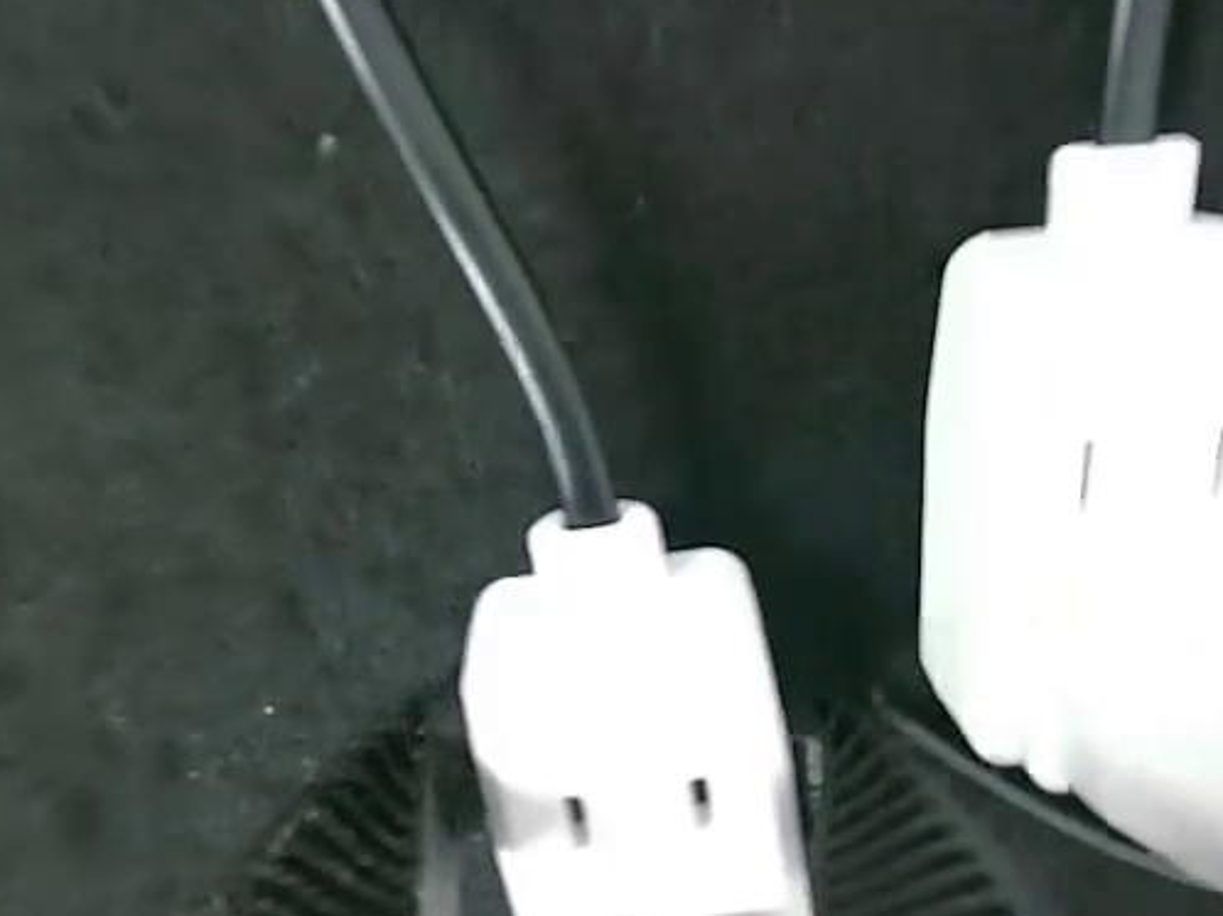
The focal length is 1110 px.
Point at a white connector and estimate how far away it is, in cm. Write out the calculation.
Pixel: (629, 737)
Edges: (503, 876), (795, 808)
Apparent size = sqrt((795 - 503)^2 + (876 - 808)^2) = 300 px
Physical size: about 2.9 cm
Distance from the camera = focal length * physical size / apparent size = 1110 * 2.9 / 300 = 10.7 cm
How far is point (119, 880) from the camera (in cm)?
15.2
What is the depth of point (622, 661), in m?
0.103
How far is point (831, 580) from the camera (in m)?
0.125
